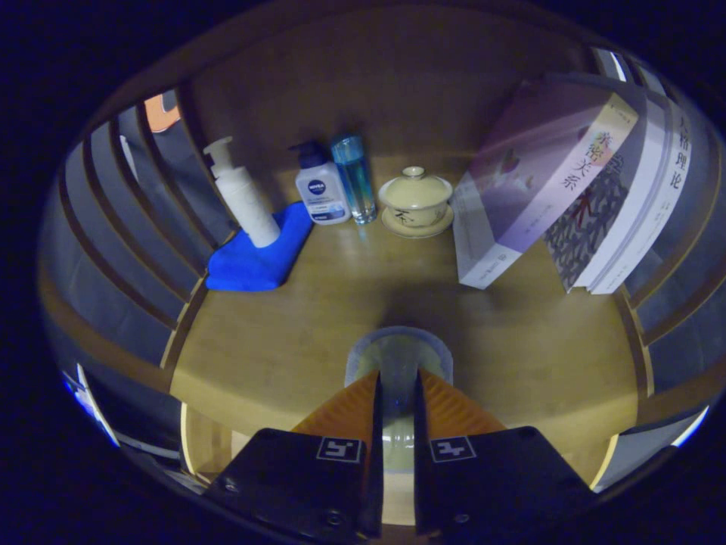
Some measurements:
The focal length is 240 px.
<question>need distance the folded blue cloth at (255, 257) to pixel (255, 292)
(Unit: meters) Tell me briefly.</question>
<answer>About 0.050m apart.</answer>
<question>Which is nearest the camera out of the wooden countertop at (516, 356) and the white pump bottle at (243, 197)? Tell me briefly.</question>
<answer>That would be the wooden countertop.</answer>
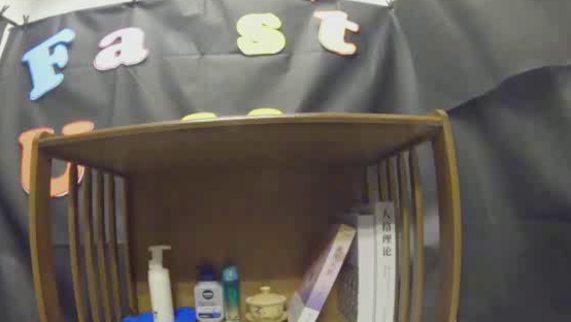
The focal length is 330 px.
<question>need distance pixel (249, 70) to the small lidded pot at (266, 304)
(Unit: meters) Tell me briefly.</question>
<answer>About 0.909m apart.</answer>
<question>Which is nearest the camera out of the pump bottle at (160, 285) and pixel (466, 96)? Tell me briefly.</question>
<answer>That would be the pump bottle at (160, 285).</answer>
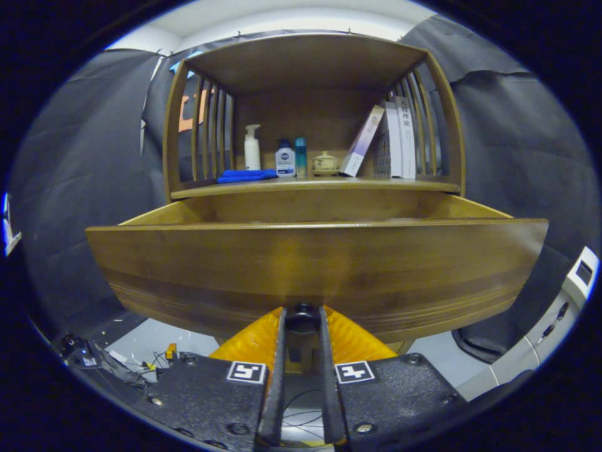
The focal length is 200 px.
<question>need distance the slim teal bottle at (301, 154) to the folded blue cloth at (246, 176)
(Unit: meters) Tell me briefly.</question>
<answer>About 0.193m apart.</answer>
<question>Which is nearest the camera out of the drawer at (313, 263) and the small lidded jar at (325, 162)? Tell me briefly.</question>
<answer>That would be the drawer.</answer>
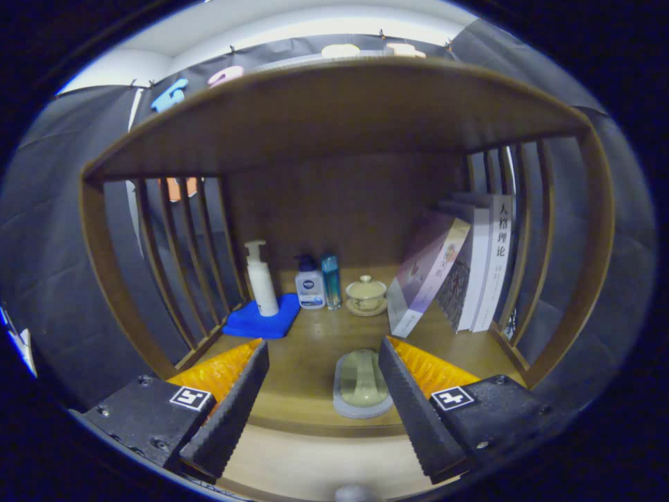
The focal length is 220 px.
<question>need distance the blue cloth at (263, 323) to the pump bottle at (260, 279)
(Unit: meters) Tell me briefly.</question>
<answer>About 0.104m apart.</answer>
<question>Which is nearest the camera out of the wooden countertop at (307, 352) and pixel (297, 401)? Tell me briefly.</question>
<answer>That would be pixel (297, 401).</answer>
